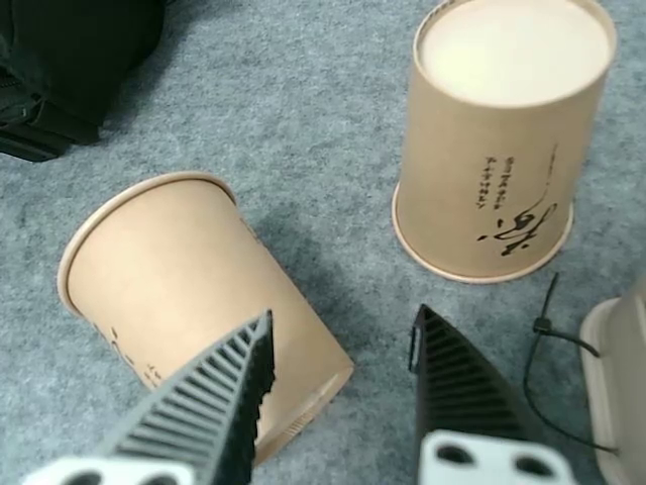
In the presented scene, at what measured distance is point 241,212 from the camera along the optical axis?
0.23m

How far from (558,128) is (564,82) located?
0.01m

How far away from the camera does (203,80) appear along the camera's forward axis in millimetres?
272

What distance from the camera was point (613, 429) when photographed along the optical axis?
0.510ft

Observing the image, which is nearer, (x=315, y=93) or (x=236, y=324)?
(x=236, y=324)

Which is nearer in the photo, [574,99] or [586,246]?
[574,99]

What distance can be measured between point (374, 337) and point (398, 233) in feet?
0.17

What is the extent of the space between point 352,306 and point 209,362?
9.8 cm

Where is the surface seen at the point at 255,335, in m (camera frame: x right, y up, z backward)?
(-0.016, -0.023, -0.113)

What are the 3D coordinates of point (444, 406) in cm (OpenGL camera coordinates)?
(2.3, -3.1, -8.5)

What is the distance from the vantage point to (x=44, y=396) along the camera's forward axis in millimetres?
198

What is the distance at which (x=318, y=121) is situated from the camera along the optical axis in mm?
242

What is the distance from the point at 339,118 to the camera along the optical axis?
0.24m

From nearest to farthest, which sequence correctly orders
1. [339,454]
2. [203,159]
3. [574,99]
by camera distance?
[574,99], [339,454], [203,159]

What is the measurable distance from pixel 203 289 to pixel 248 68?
171 millimetres

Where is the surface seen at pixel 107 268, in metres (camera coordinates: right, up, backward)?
(-0.070, -0.009, -0.150)

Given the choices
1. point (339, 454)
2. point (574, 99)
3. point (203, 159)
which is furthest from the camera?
point (203, 159)

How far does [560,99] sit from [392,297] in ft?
0.32

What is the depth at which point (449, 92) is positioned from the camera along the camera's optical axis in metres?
0.13

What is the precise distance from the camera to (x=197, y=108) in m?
0.26

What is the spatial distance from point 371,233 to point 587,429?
0.11 m

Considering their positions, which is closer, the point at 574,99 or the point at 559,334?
the point at 574,99

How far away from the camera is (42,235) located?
23.9 cm
